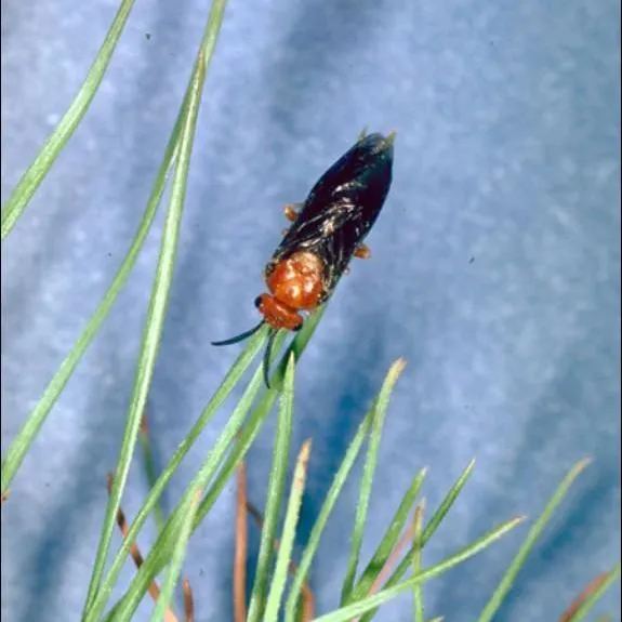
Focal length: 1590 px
- distance camera the insect located at (322, 238)
Round it.
- 7 centimetres
- How much distance separates the camera from the brown pine needle located at (137, 556)? Round it.
- 6 centimetres
